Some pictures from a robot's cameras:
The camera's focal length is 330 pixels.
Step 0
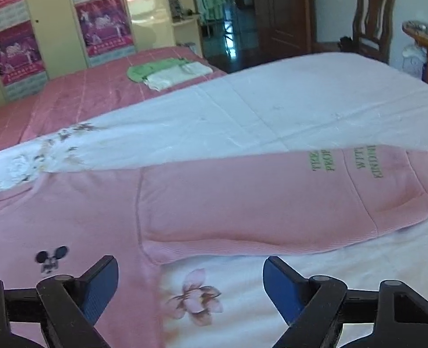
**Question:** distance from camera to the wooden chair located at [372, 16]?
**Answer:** 1.98 meters

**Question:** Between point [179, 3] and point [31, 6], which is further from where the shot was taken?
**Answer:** Point [179, 3]

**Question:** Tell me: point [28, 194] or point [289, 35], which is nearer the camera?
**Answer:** Point [28, 194]

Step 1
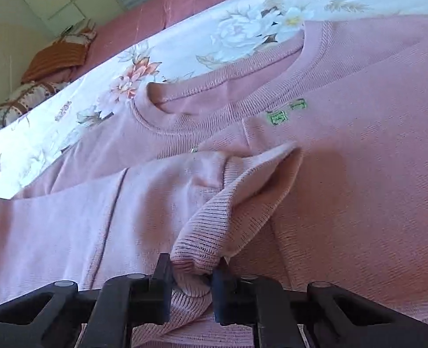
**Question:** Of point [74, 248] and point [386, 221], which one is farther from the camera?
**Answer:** Point [74, 248]

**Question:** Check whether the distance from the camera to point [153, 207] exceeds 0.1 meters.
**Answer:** Yes

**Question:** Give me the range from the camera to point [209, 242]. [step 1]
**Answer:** 0.13 meters

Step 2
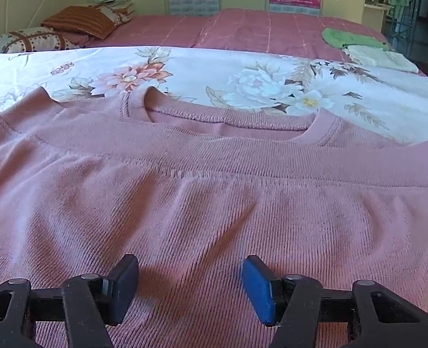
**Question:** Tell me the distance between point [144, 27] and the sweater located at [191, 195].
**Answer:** 1.70 meters

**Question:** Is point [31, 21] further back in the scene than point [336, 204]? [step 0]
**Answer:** Yes

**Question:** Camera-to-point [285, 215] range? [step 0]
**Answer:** 0.35 meters

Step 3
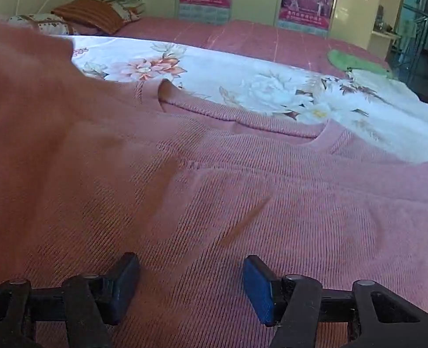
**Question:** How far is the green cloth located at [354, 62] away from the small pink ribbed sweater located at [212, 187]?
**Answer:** 1.41 meters

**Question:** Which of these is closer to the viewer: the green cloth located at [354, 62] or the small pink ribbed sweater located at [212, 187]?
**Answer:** The small pink ribbed sweater

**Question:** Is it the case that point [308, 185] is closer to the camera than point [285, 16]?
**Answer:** Yes

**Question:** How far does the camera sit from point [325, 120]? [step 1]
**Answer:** 0.20 meters

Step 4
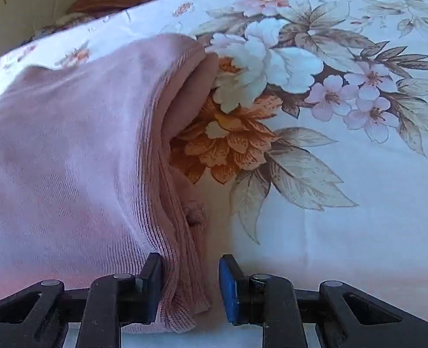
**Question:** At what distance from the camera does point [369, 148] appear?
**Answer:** 0.18 meters

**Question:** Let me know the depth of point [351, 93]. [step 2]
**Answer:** 0.34 meters

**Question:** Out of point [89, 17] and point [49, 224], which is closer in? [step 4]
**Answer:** Point [49, 224]

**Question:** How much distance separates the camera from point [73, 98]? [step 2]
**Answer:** 0.34 meters

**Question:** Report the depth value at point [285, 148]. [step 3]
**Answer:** 0.25 meters

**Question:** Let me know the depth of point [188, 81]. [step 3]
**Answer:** 0.34 meters

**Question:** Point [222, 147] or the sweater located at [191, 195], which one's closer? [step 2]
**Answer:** The sweater located at [191, 195]

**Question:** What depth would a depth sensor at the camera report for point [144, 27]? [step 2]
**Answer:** 1.65 meters

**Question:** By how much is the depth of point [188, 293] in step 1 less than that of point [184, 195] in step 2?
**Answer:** 0.07 meters

